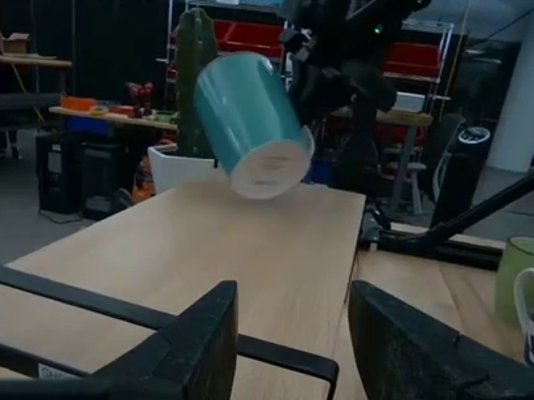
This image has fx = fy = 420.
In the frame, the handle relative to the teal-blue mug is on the right.
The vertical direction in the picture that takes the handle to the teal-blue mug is up.
